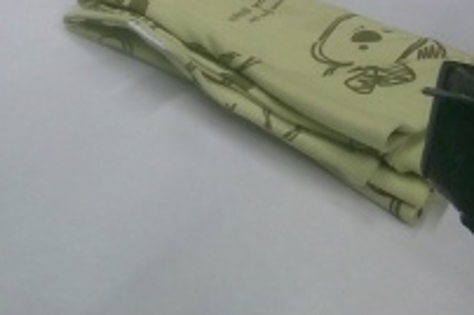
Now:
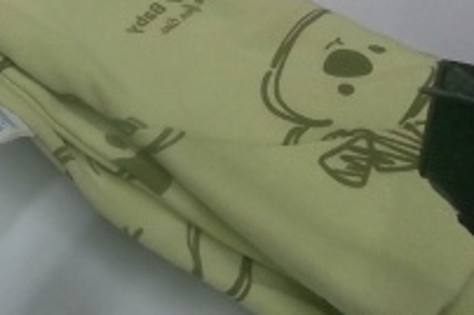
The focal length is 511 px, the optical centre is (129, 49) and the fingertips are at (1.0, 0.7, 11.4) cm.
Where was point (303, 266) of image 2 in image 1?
[331, 118]
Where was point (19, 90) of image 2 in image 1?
[165, 38]
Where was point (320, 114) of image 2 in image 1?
[346, 59]
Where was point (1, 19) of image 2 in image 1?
[153, 4]
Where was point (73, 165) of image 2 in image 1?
[197, 71]
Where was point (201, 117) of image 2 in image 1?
[274, 59]
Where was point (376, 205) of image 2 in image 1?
[376, 101]
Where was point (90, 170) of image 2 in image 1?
[205, 80]
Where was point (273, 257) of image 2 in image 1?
[312, 116]
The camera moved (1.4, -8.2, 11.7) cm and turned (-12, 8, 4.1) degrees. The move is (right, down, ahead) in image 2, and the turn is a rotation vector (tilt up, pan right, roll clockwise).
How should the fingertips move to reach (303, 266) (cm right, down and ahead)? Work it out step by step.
In image 1: (331, 118)
Lens distortion: small
With the camera's turn undone = (331, 118) rotated by (12, -8, -4.1) degrees = (252, -2)
Disparity in y = -2 − 266 = -268 px
Pixels from centre = -2 − 49 = -51 px
Depth = (focal length × move down − pixels from centre × move ahead) / disparity = (511 × (-8.2) − (-51) × 11.7) / (-268) = (-4190.2 − (-596.7)) / (-268) = -3593.5 / (-268) = 13.4 cm
Right of the camera = (x − centre x) × depth / focal length = (303 − 129) × 13.4 / 511 = 4.6 cm
Down from the camera = (y − centre y) × depth / focal length = (266 − 49) × 13.4 / 511 = 5.7 cm
From the fingertips = (right, down, depth) − fingertips = (4.6, 5.7, 13.4) − (1.0, 0.7, 11.4) = (3.6, 5.0, 2.0) cm
Between the fingers? no
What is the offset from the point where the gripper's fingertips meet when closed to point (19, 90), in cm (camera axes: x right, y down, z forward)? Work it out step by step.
In image 1: (165, 38)
Lens distortion: small
With the camera's turn undone = (165, 38) rotated by (12, -8, -4.1) degrees = (89, -71)
Disparity in y = -71 − 90 = -161 px
Pixels from centre = -71 − 49 = -120 px
Depth = (focal length × move down − pixels from centre × move ahead) / disparity = (511 × (-8.2) − (-120) × 11.7) / (-161) = (-4190.2 − (-1404)) / (-161) = -2786.2 / (-161) = 17.3 cm
Right of the camera = (x − centre x) × depth / focal length = (19 − 129) × 17.3 / 511 = -3.7 cm
Down from the camera = (y − centre y) × depth / focal length = (90 − 49) × 17.3 / 511 = 1.4 cm
From the fingertips = (right, down, depth) − fingertips = (-3.7, 1.4, 17.3) − (1.0, 0.7, 11.4) = (-4.7, 0.7, 5.9) cm
Between the fingers? no
